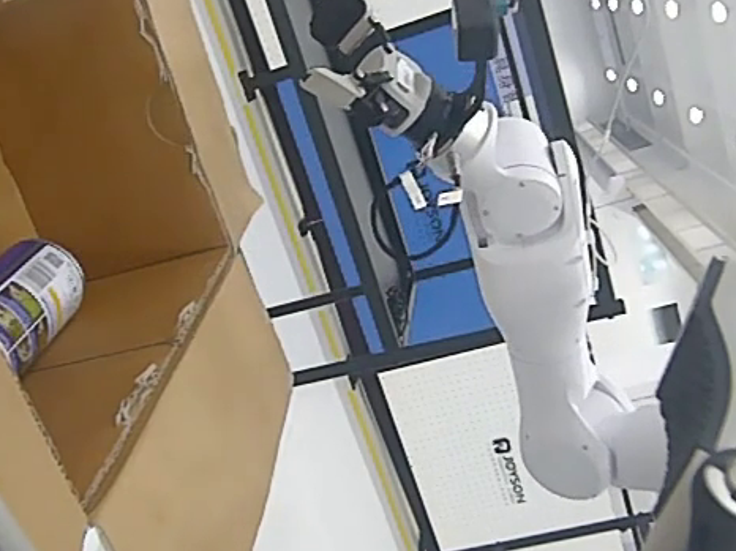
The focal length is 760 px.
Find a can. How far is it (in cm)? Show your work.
Pixel: (30, 289)
Opposite edges: (1, 255), (56, 332)
Size in the image = √((56 − 1)² + (332 − 255)²) = 95 px
Real size ≈ 6.3 cm
Distance from the camera = focal length × real size ÷ size in the image = 760 × 6.3 ÷ 95 = 50.4 cm
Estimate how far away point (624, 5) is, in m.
6.184
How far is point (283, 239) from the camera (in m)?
3.460
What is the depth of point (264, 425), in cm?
53.8
